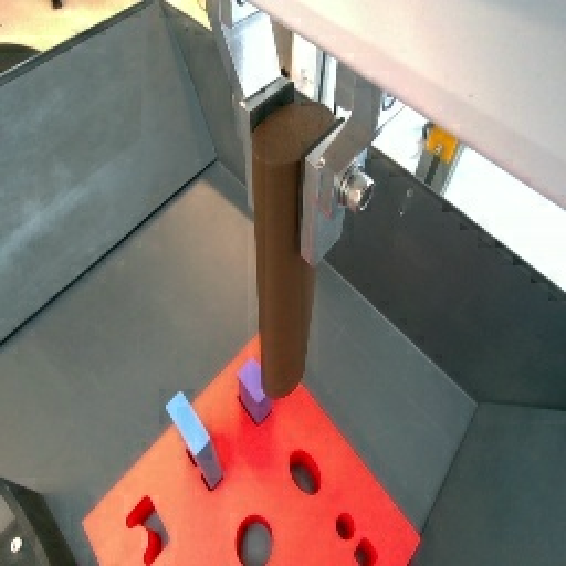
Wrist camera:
the peg at pixel (279, 310) distance to camera: 0.17 m.
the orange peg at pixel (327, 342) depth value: Orange peg not visible.
est. distance the spot at (186, 352) to the spot at (228, 425): 0.12 m.
the spot at (438, 381) camera range: 0.45 m.
